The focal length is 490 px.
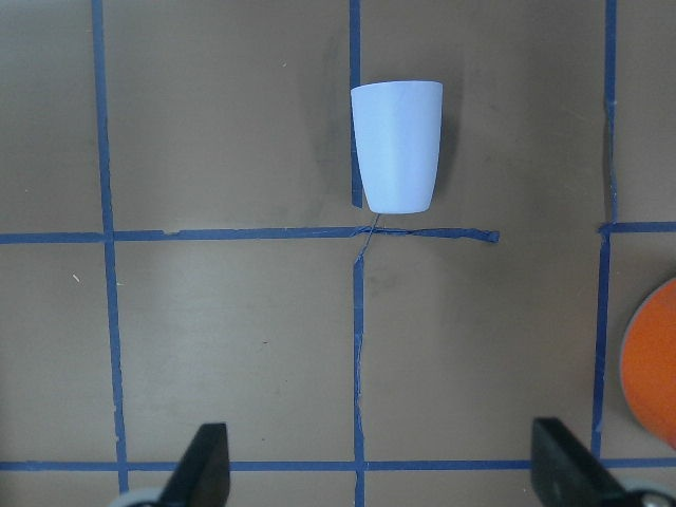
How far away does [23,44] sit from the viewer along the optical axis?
0.46 meters

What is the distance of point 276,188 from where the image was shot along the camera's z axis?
1.541 ft

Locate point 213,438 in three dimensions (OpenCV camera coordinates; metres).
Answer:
(-0.034, 0.050, 0.133)

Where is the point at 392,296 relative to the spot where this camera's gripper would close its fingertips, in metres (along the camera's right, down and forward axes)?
(0.039, -0.018, 0.317)

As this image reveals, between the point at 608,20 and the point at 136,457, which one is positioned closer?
the point at 608,20

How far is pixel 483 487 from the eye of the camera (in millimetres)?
494

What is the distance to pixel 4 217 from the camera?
0.48m

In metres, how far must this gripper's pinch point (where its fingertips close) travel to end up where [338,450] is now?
0.36

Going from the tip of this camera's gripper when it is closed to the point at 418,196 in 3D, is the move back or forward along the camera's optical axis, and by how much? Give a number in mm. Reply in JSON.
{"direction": "forward", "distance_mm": 253}

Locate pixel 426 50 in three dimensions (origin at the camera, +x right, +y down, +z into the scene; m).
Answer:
(0.080, -0.190, 0.454)

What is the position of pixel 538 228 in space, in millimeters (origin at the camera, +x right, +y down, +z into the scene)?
(190, -25, 468)

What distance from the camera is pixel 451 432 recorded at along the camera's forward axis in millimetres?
489

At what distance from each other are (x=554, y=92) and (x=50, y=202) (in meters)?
0.49

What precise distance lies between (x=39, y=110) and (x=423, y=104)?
1.189 ft

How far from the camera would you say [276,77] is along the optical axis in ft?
1.51

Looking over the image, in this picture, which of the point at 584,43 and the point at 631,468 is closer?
the point at 584,43

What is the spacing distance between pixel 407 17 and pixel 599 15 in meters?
0.18

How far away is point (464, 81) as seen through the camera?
45.6 cm

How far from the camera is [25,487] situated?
0.51 metres

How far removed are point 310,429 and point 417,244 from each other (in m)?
0.21

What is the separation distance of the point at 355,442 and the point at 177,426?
180mm

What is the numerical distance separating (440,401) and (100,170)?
401 millimetres

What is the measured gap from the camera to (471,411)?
1.597 ft

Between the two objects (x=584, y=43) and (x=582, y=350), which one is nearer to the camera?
(x=584, y=43)

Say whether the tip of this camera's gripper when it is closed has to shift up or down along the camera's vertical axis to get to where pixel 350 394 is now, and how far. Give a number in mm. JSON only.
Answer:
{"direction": "down", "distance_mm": 81}
